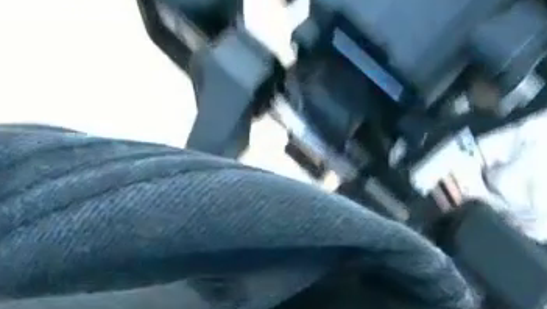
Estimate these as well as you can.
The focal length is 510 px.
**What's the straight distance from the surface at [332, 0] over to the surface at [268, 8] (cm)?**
40.7cm.

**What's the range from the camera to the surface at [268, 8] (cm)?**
53.5cm.

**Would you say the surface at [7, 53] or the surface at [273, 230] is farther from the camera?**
The surface at [7, 53].

